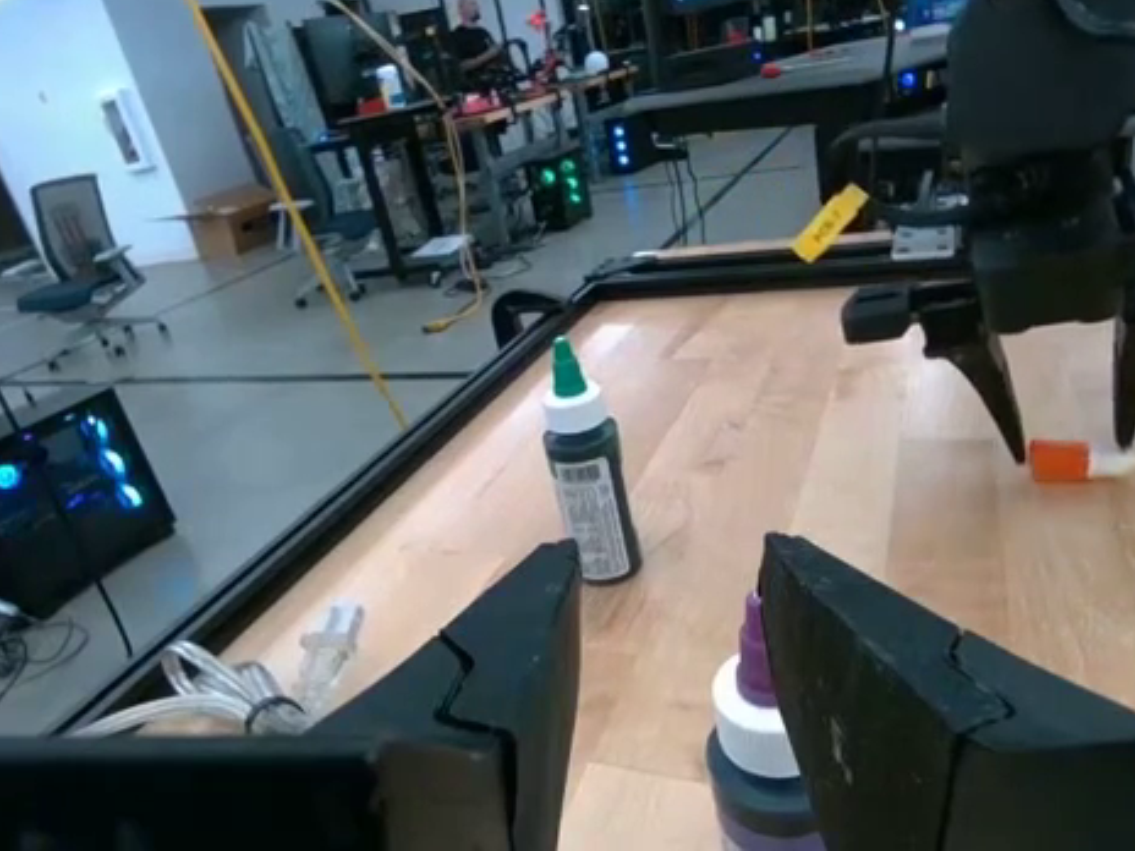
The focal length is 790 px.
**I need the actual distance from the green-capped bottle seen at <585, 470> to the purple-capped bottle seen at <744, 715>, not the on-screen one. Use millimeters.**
163 mm.

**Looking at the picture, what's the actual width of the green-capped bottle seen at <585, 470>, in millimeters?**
33 mm.

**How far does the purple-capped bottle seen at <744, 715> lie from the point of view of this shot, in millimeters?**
212 mm.

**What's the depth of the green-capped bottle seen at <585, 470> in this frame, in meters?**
0.359 m.

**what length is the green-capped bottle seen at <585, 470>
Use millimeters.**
123 mm.

